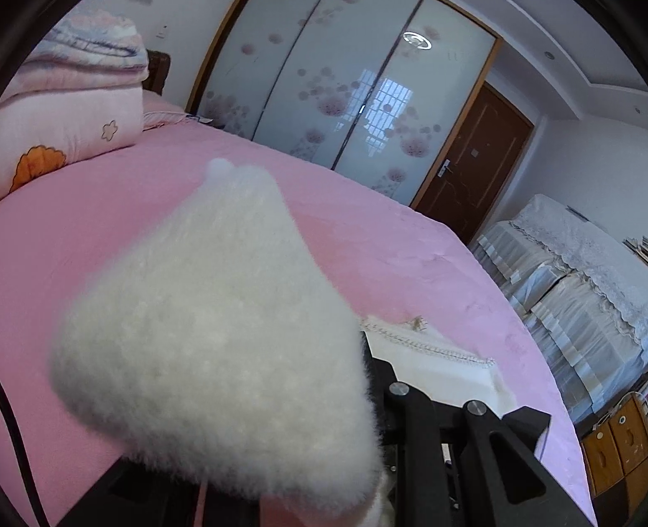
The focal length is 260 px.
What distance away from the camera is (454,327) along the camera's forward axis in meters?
0.448

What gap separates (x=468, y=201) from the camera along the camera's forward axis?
8.439 feet

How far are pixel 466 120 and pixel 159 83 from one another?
278.5 cm

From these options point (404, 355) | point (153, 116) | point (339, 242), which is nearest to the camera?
point (404, 355)

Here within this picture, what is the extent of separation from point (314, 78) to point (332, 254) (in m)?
1.798

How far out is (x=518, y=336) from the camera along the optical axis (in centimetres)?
51.5

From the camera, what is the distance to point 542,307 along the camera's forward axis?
97.2 cm

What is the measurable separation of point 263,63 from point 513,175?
2856 millimetres

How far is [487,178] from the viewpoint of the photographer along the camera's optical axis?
2417 mm

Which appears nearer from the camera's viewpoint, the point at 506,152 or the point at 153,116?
the point at 153,116

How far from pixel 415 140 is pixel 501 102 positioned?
152.0 cm

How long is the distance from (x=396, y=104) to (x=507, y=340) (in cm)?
183.6

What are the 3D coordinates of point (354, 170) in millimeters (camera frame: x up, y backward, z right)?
(735, -1956, 243)

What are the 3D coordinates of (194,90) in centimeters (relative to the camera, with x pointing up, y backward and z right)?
(151.5, -166.0, -111.0)

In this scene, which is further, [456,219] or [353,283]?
[456,219]

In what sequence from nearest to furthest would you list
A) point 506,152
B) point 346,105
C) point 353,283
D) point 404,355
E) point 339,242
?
point 404,355
point 353,283
point 339,242
point 346,105
point 506,152

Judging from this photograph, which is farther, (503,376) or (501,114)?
(501,114)

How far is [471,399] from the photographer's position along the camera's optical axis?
275mm

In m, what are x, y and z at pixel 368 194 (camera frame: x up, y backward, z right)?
(0.326, -1.187, 0.213)

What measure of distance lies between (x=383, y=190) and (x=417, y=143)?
1.595 ft

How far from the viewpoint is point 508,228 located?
60.05 inches

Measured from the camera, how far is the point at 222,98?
1.749m

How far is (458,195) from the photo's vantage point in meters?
2.559
